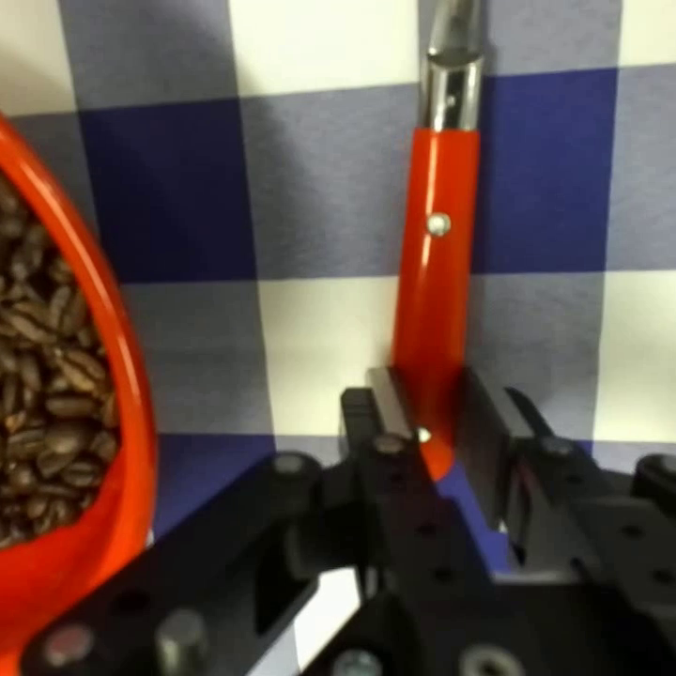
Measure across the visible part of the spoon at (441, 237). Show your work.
Physical size: about 1.5 cm
Opposite edges: (404, 234), (472, 241)
Size in the image = sqrt((472 - 404)^2 + (241 - 234)^2) = 68 px
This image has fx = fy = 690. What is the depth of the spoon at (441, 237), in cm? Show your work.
Depth = focal length * physical size / size in the image = 690 * 1.5 / 68 = 15.2 cm
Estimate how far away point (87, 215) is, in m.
0.176
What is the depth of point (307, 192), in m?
0.165
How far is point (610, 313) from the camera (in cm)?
16.2
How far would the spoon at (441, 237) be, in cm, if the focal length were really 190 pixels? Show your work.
Depth = focal length * physical size / size in the image = 190 * 1.5 / 68 = 4.2 cm
